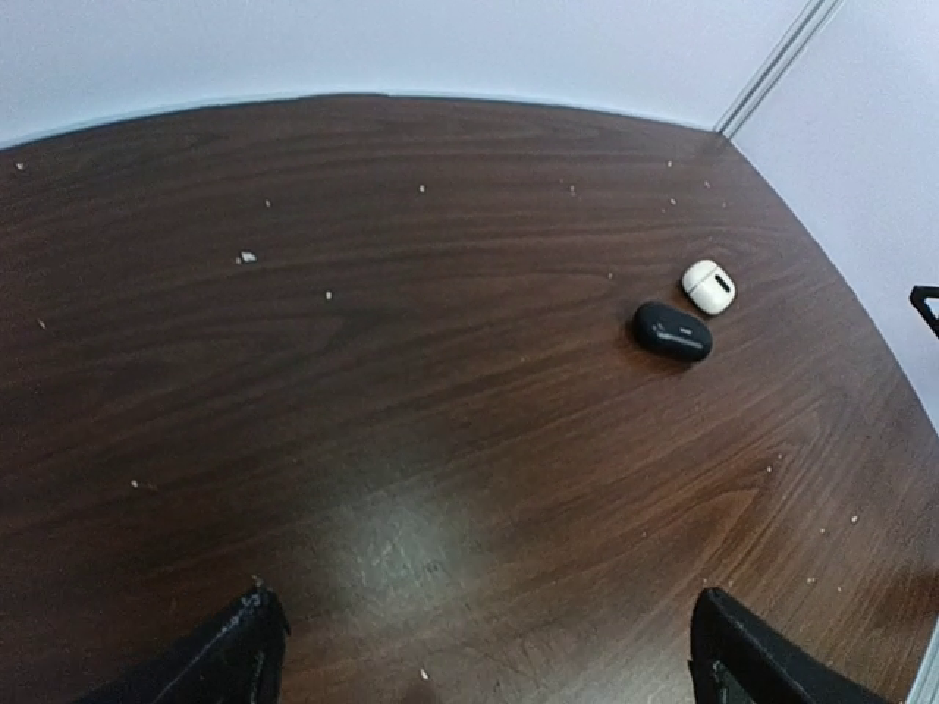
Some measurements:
Lining my fingers up with the black charging case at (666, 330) takes a sideways move of 4.8in right.
The forward offset of the black charging case from the gripper's fingertips along the gripper's axis is 9.5in.
